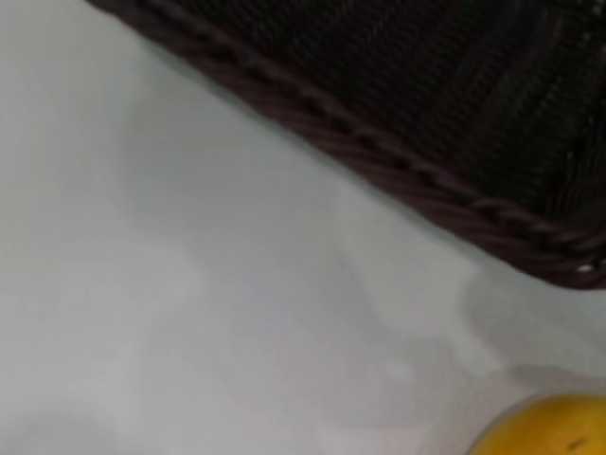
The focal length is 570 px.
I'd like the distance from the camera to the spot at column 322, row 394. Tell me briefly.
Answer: That's 25cm.
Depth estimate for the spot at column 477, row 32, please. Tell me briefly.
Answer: Looks like 31cm.
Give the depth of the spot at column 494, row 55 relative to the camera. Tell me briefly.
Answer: 31cm.
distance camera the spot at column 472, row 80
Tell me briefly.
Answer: It's roughly 30cm from the lens.
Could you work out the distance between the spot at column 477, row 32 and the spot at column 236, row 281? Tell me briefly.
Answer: About 19cm apart.
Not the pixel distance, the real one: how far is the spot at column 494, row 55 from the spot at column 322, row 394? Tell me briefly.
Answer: My estimate is 20cm.
